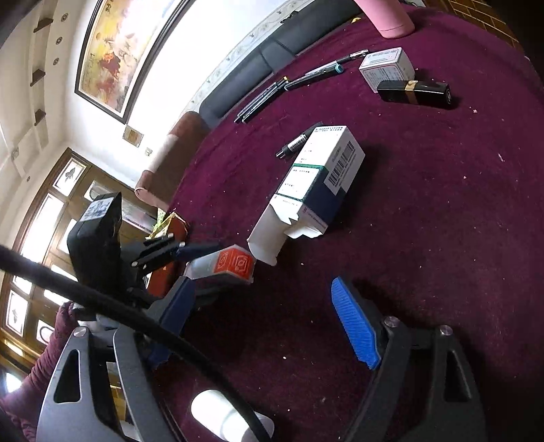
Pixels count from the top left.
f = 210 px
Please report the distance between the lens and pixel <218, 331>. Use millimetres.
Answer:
180 millimetres, roughly.
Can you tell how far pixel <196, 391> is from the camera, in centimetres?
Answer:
The camera is 15.4 centimetres from pixel <196, 391>.
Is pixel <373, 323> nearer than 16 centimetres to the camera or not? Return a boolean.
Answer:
true
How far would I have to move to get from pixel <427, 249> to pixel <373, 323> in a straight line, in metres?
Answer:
Estimated: 0.052 metres.
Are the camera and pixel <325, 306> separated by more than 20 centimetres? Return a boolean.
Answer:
false
